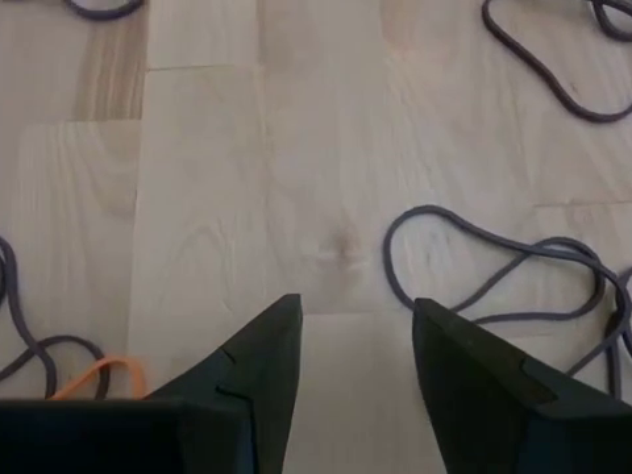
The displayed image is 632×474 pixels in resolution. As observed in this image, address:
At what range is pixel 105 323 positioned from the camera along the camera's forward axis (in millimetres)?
140

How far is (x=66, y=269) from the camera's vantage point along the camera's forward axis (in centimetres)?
14.5

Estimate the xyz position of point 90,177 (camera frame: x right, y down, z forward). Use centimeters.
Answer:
(-8.1, -2.2, 15.4)

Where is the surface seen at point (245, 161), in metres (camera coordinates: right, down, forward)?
(-0.025, -0.027, 0.153)

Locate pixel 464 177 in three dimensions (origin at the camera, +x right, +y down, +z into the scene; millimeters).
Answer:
(52, -21, 149)

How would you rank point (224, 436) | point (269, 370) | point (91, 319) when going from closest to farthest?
1. point (224, 436)
2. point (269, 370)
3. point (91, 319)

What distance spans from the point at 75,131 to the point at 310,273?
0.103 m

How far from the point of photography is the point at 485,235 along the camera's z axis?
0.463ft

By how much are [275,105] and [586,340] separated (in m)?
0.132

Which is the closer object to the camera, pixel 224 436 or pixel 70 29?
pixel 224 436

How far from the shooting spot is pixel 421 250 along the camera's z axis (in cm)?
14.3

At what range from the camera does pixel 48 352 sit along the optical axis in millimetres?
137

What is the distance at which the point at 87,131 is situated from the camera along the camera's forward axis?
0.159m

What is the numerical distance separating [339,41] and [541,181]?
9.2 centimetres

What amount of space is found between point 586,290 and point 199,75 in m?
0.157

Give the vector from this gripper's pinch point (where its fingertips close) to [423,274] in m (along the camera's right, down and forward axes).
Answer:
(0.024, -0.007, 0.031)

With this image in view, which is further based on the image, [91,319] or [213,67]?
[213,67]

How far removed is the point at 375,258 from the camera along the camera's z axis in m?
0.142

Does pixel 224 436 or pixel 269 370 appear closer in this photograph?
pixel 224 436

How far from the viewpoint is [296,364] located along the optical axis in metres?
0.094

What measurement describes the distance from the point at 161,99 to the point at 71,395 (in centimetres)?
10.7

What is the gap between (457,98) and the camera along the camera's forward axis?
157 millimetres

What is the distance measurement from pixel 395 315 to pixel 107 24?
6.27 inches

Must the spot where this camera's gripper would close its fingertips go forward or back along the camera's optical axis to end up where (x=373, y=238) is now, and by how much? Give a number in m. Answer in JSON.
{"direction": "forward", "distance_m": 0.035}

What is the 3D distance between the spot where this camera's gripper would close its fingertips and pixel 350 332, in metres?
0.029

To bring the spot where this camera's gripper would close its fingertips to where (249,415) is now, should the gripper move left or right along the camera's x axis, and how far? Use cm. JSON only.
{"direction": "left", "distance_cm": 2.1}

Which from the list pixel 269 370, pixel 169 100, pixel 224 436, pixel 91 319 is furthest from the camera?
pixel 169 100
